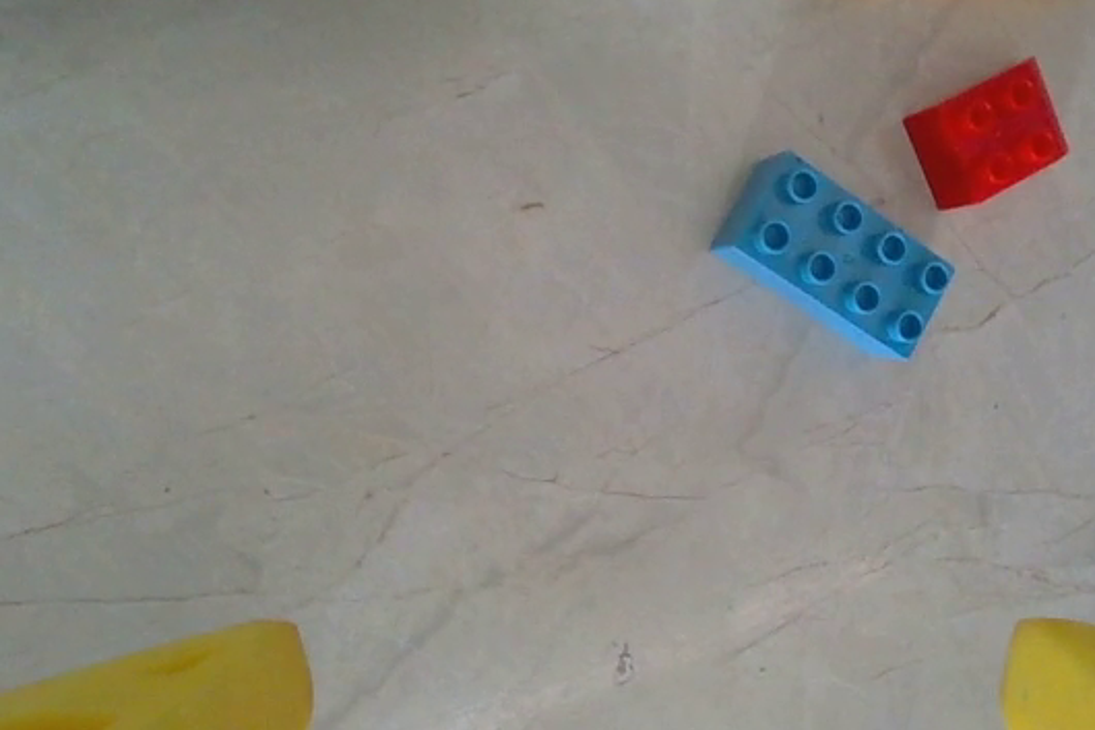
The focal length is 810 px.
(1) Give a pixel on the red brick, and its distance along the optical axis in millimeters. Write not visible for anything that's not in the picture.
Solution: 990,135, 237 mm
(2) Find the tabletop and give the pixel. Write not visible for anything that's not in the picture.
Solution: 414,373
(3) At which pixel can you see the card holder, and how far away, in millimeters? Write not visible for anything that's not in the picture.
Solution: not visible
